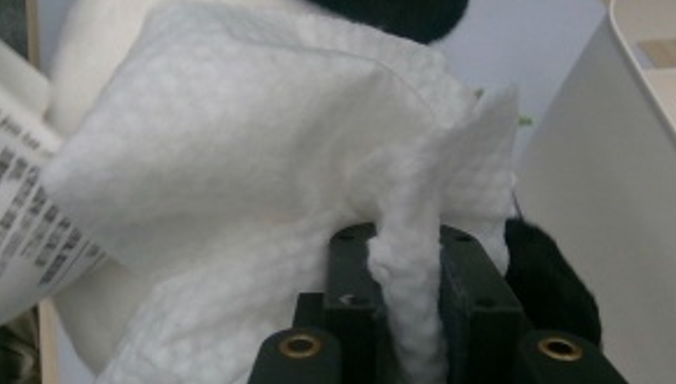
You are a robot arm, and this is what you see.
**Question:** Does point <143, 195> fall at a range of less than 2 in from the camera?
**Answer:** no

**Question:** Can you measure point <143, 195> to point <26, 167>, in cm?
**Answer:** approx. 5 cm

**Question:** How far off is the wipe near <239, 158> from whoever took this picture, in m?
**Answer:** approx. 0.09 m

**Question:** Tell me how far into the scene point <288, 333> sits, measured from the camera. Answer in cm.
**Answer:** approx. 7 cm

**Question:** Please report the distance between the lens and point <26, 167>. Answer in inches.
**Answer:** approx. 5 in

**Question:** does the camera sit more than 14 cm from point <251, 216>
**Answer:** no

